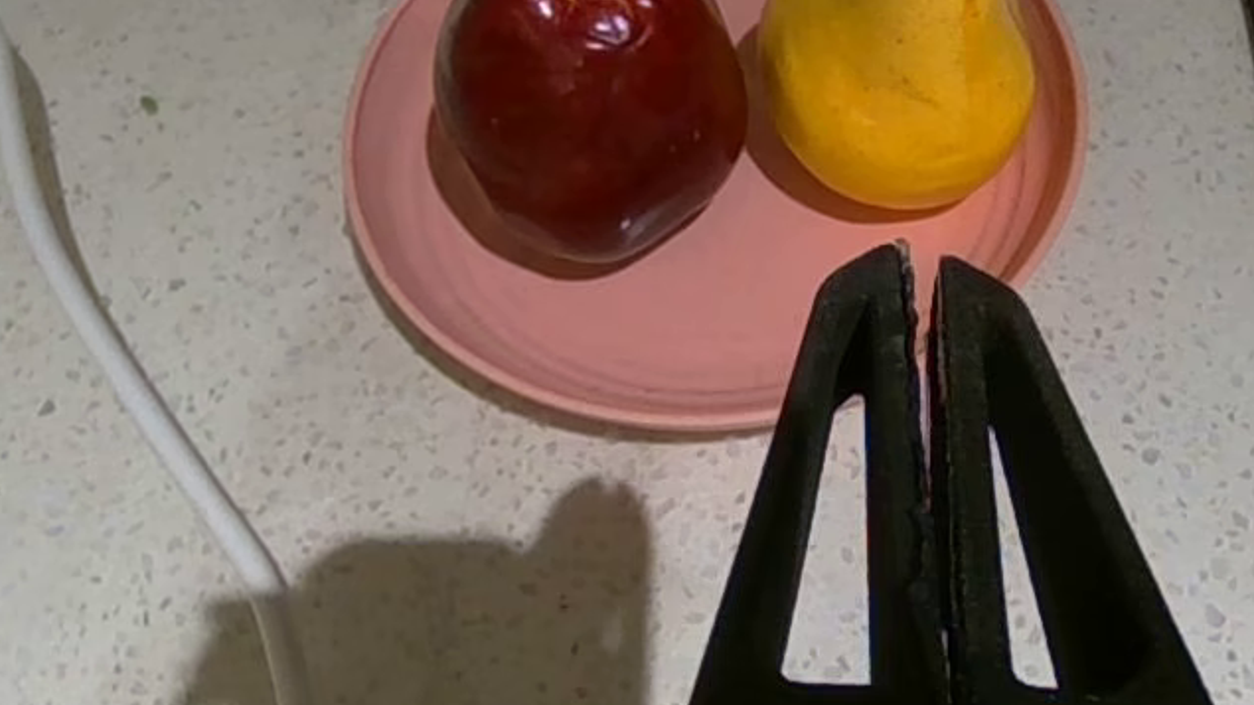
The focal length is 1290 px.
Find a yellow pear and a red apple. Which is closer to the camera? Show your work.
Yellow pear: pixel (895, 50), depth ~ 31.1 cm
Red apple: pixel (587, 66), depth ~ 27.9 cm
Comparison: 27.9 < 31.1
Closer: red apple
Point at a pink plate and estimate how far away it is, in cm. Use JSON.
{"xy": [648, 346], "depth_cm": 32.9}
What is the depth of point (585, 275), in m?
0.34
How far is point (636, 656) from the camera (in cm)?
29.2
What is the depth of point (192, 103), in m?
0.38
